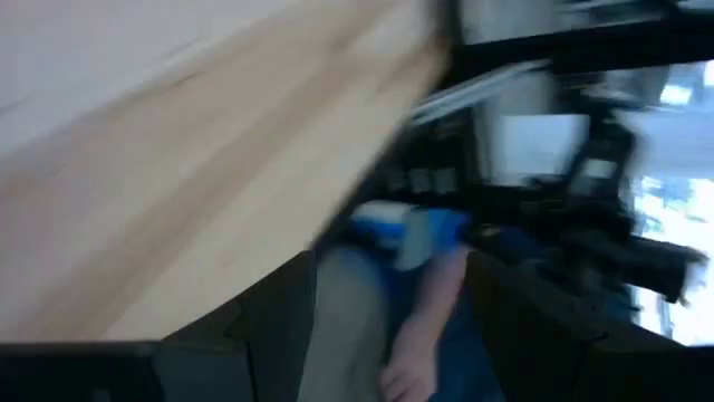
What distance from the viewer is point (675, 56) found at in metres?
0.339

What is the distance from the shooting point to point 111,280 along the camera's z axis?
0.486ft

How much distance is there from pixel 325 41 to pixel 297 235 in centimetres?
13.1

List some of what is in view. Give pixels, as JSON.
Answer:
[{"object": "person", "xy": [418, 324]}]

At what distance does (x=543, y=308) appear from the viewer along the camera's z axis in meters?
0.069

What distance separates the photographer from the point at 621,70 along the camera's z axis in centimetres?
36.9

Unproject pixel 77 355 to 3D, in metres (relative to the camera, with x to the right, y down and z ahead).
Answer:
(-0.027, 0.015, 0.035)

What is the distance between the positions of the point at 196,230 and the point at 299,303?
0.381 ft

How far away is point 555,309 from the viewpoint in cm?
6.9

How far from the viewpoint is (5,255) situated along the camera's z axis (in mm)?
120

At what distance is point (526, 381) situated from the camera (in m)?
0.075

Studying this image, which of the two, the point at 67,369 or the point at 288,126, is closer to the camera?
the point at 67,369

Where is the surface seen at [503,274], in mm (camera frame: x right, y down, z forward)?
(35, 17, 88)

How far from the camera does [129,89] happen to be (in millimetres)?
146

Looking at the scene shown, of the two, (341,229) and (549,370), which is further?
(341,229)

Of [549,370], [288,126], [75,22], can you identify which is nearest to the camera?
[549,370]

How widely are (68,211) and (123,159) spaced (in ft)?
0.091

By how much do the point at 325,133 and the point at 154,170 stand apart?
12.2 cm
